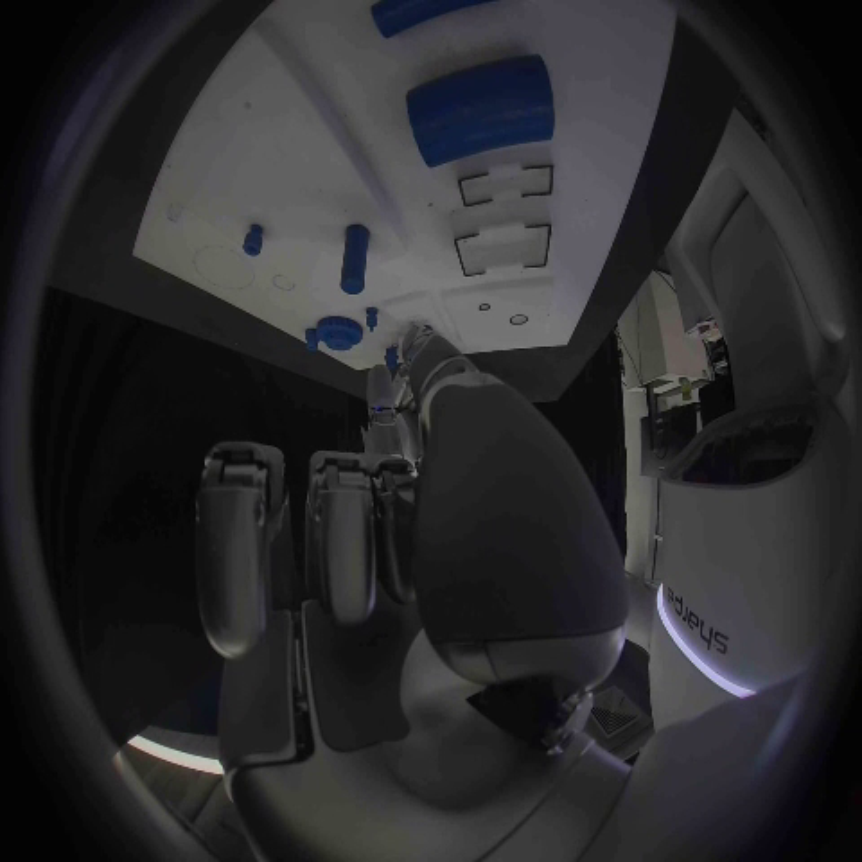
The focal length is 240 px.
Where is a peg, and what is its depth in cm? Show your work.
Position in the image: (354, 257)
Endpoints: (351, 294), (358, 226)
Span in pixels = √((358 - 351)² + (294 - 226)²) = 68 px
Actual span ≈ 4.1 cm
Depth = focal length × actual span / span in pixels = 240 × 4.1 / 68 = 14.5 cm
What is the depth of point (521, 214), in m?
0.125
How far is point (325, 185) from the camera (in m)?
0.107
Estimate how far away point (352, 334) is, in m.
0.295
